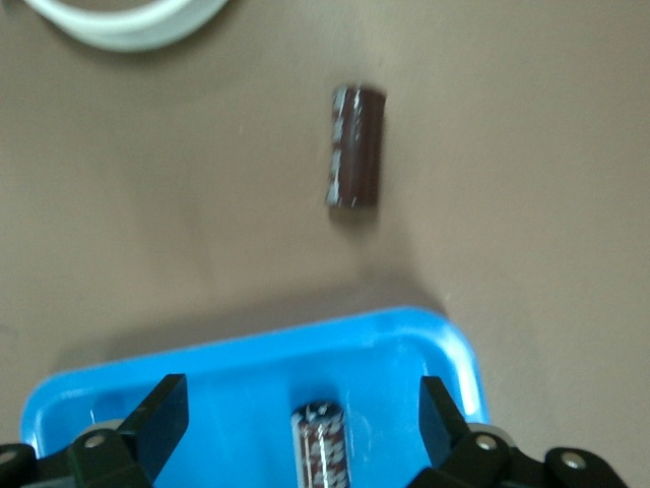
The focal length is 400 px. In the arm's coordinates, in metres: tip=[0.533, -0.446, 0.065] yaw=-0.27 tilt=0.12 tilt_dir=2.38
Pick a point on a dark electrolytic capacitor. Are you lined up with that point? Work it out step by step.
Dark electrolytic capacitor: at (317, 422)
Where the gripper would land: (323, 349)
Error right in the picture ≈ -0.001 m
Error up in the picture ≈ -0.031 m
Picture right, in the arm's axes = (cos(yaw), sin(yaw)) = (cos(-0.27), sin(-0.27)) = (0.964, -0.267)
Picture up, in the arm's axes = (-sin(yaw), cos(yaw)) = (0.267, 0.964)
Move = error right × picture right + error up × picture up = -0.001 × (0.964, -0.267) + (-0.031) × (0.267, 0.964) = (-0.009, -0.030) m
Goal = tip + move = (0.533, -0.446) + (-0.009, -0.030) = (0.524, -0.476) m
Length of the move = √((-0.009)² + (-0.030)²) = 0.031 m
Lined up (within 0.02 m)? 0.031 ≥ 0.02, so no
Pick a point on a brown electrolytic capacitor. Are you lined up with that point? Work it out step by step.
Brown electrolytic capacitor: at (358, 112)
Where the gripper would land: (323, 349)
Error right in the picture ≈ 0.023 m
Error up in the picture ≈ 0.130 m
Picture right, in the arm's axes = (cos(yaw), sin(yaw)) = (cos(-0.27), sin(-0.27)) = (0.964, -0.267)
Picture up, in the arm's axes = (-sin(yaw), cos(yaw)) = (0.267, 0.964)
Move = error right × picture right + error up × picture up = 0.023 × (0.964, -0.267) + 0.130 × (0.267, 0.964) = (0.057, 0.119) m
Goal = tip + move = (0.533, -0.446) + (0.057, 0.119) = (0.590, -0.327) m
Length of the move = √(0.057² + 0.119²) = 0.132 m
Lined up (within 0.02 m)? 0.132 ≥ 0.02, so no
